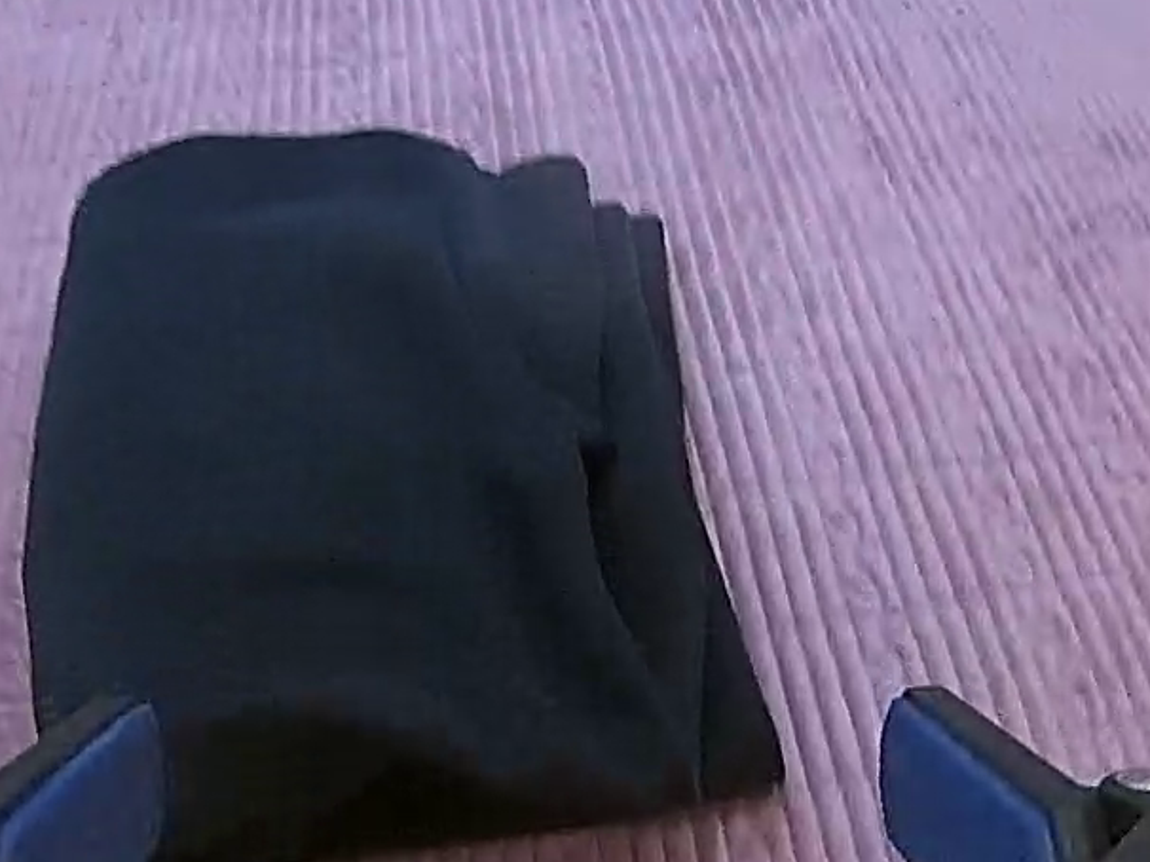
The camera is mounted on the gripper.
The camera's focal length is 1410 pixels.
Q1. Someone directly in front of the camera, looking back at it, wants to face the navy blue garment near x=359, y=488. Should they turn right or left?
A1. right

Q2. Which border of the image, right or left, is nearer to the navy blue garment near x=359, y=488?
A2. left

